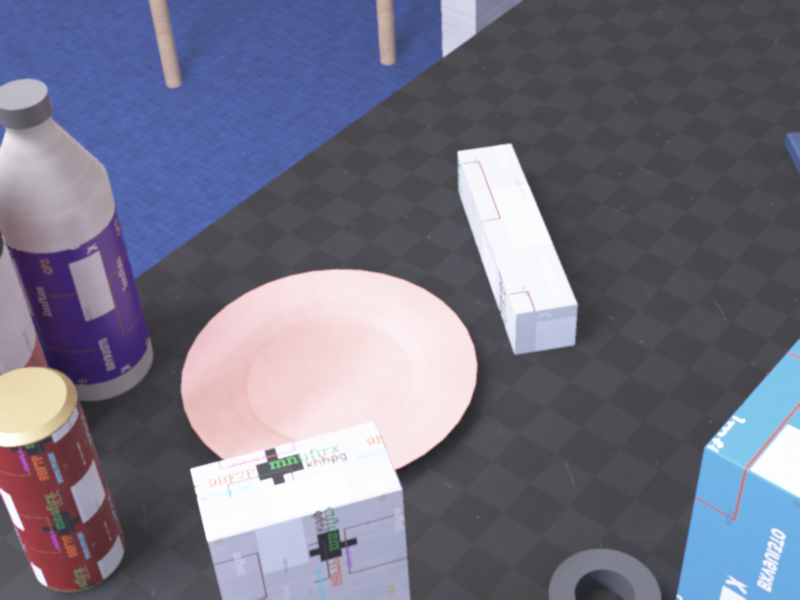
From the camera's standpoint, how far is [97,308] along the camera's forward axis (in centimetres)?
76.3

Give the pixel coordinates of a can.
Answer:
(55, 482)

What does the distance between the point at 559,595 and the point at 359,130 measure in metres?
0.471

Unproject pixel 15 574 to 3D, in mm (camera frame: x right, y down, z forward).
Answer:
(-219, 156, 716)

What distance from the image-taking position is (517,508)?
733mm

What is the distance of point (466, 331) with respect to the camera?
2.697 ft

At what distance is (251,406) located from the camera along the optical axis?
79.6 centimetres

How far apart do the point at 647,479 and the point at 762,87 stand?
0.431 m

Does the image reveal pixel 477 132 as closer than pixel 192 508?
No

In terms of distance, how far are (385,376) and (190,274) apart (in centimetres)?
17.8

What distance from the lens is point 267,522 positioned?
20.87 inches

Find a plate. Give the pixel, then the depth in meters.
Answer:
(329, 365), 0.819 meters

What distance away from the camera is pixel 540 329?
0.812m

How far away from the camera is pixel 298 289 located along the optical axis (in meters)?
0.862

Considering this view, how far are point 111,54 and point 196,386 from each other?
1623 millimetres

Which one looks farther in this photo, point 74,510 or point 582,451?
point 582,451

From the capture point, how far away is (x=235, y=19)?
7.742 feet

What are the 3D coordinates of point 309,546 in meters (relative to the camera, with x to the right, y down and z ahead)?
(-0.040, 0.108, 0.548)

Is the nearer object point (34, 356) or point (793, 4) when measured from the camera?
point (34, 356)
